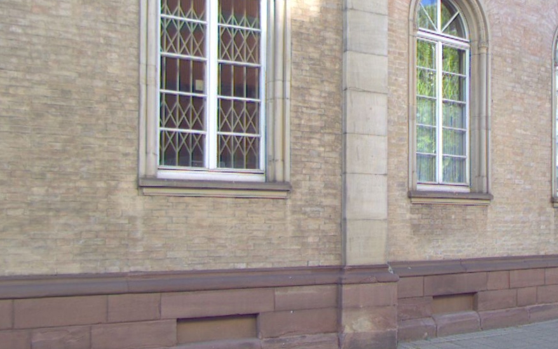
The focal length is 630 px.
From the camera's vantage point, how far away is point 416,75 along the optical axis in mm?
8599

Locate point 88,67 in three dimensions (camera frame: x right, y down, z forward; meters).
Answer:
(-1.71, -0.92, 5.96)

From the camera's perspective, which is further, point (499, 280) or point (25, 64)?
point (499, 280)

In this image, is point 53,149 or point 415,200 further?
point 415,200

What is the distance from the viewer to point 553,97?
1026 centimetres

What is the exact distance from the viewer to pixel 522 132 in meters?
8.96

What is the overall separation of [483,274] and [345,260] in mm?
2625

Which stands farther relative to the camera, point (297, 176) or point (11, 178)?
point (297, 176)

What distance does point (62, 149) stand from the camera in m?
5.92

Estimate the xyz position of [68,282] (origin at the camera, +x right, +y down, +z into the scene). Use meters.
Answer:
(-1.86, 0.94, 5.79)

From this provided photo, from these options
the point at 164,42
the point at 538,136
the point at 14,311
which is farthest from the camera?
the point at 538,136

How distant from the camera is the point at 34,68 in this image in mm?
5878

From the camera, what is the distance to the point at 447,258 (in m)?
8.07

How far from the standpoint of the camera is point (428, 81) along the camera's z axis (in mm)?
8527

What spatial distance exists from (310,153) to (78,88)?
2370mm

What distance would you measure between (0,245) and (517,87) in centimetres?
697

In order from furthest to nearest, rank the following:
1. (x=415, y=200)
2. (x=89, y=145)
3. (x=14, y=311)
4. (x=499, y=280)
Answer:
(x=499, y=280)
(x=415, y=200)
(x=89, y=145)
(x=14, y=311)

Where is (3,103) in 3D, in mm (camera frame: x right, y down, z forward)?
(-2361, -579, 5763)

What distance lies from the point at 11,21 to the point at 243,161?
2877 mm

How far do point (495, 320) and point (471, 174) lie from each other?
6.45 feet

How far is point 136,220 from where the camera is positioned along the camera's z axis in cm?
608

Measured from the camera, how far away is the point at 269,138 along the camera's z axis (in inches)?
265

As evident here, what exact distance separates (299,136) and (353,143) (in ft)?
2.02
